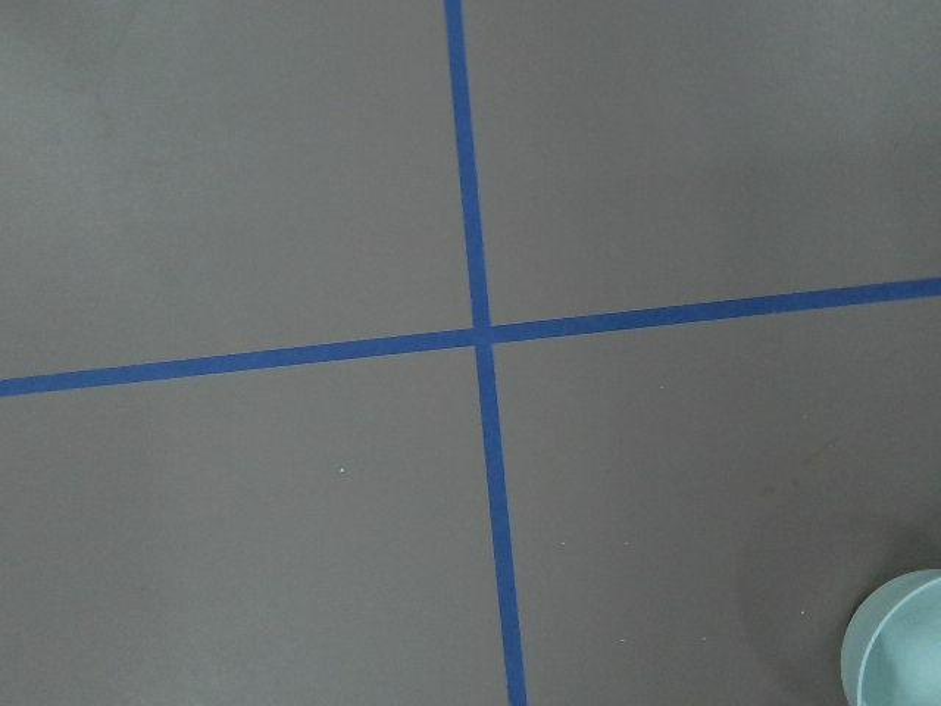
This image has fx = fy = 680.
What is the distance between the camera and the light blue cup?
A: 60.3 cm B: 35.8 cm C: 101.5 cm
B
